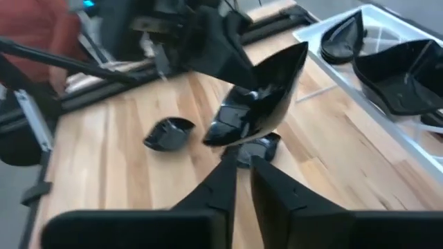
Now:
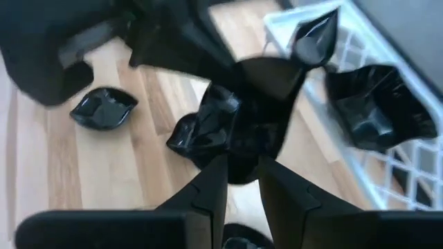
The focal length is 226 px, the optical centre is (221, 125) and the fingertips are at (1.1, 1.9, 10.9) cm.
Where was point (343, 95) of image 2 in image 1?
[378, 77]
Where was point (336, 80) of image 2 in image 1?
[363, 62]
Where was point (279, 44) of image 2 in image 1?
[310, 52]
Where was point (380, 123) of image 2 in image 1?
[428, 98]
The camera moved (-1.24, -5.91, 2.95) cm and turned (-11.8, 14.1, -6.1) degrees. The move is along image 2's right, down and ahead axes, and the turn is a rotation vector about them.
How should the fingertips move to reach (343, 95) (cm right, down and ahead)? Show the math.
Match in image 1: (378, 77)
Lens distortion: small
Corrected for the turn = (378, 77) rotated by (11.8, -14.1, 6.1) degrees = (318, 49)
Parallax in y = 49 - 95 = -46 px
Pixels from centre = 49 - 125 = -76 px
Depth = (focal length · move down - pixels from centre · move ahead) / parallax = (226 · (-5.91) - (-76) · 2.95) / (-46) = (-1335.66 - (-224.2)) / (-46) = -1111.46 / (-46) = 24.2 cm
Right of the camera = (x - centre x) · depth / focal length = (343 - 221) · 24.2 / 226 = 13.1 cm
Down from the camera = (y - centre y) · depth / focal length = (95 - 125) · 24.2 / 226 = -3.2 cm
Offset = (right, down, depth) - fingertips = (13.1, -3.2, 24.2) - (1.1, 1.9, 10.9) = (12.0, -5.1, 13.3) cm
Between the fingers? no
